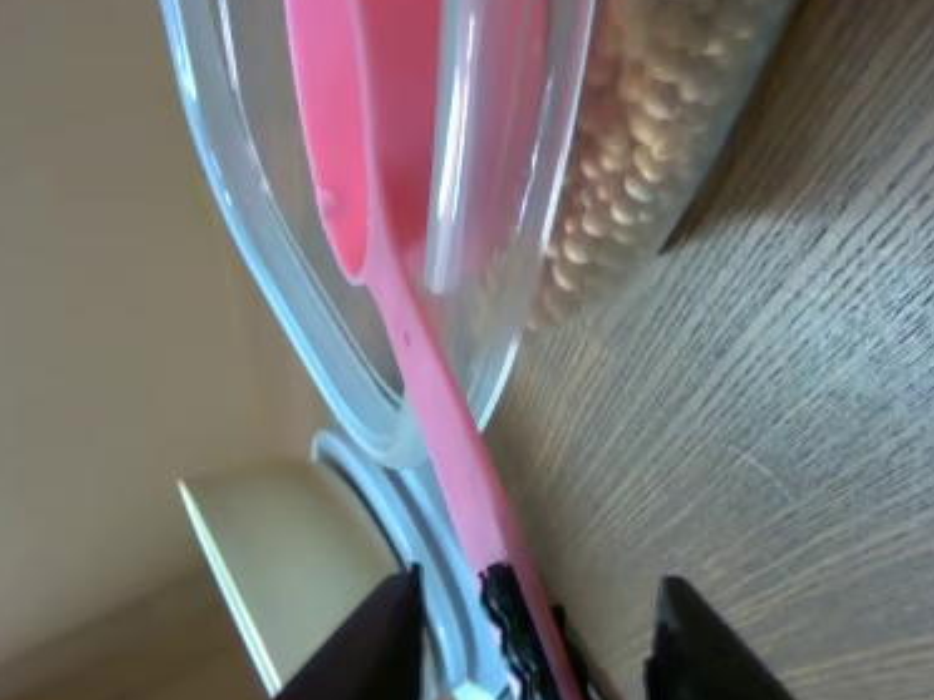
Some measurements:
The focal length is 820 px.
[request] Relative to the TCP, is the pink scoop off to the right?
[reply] no
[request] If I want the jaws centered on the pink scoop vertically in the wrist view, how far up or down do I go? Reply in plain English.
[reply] I'd say 1.9in up.
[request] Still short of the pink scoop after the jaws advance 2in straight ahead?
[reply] no
